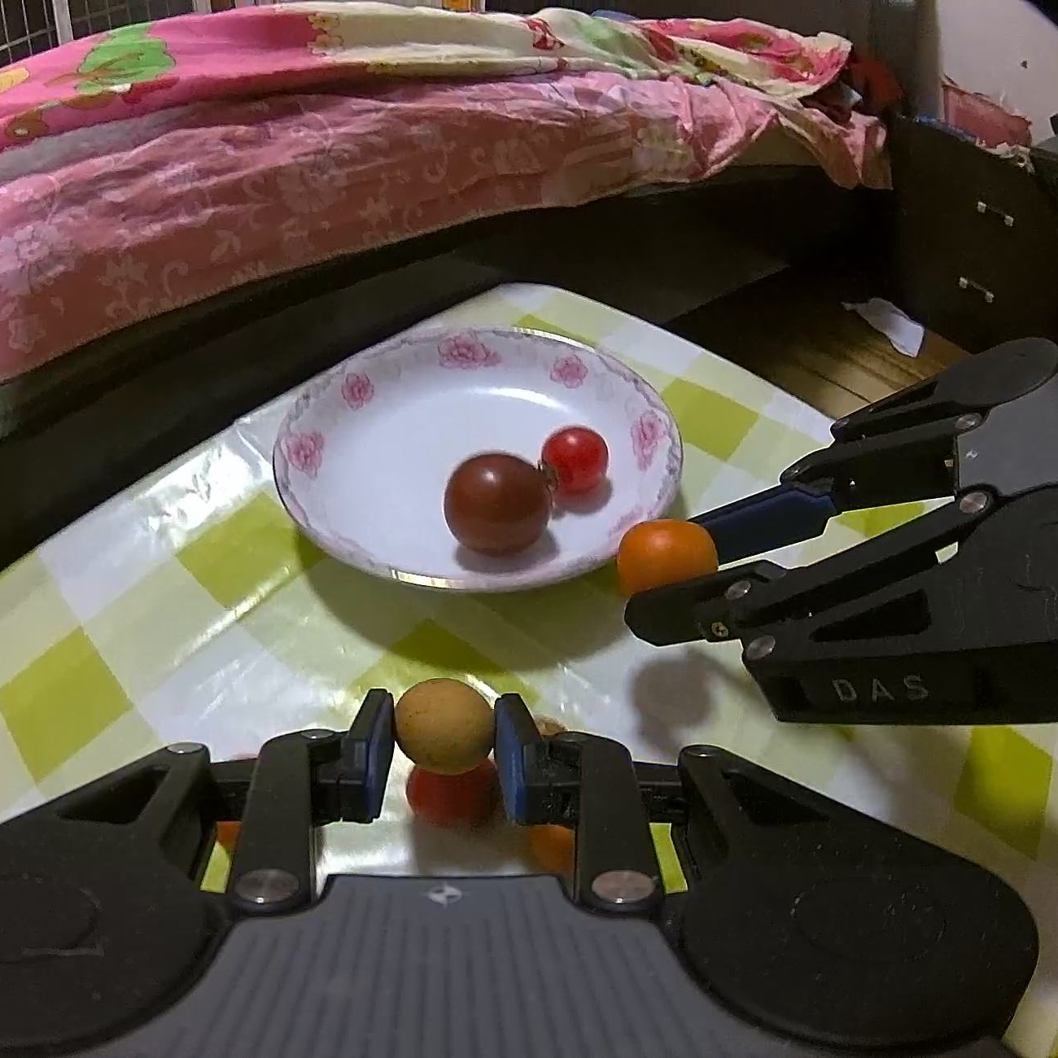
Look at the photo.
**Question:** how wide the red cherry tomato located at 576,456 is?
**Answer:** 30 millimeters.

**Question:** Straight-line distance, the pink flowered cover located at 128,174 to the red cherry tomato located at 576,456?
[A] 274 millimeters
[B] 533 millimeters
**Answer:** [A]

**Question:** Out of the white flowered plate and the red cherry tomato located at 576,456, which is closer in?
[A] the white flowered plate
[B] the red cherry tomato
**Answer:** [B]

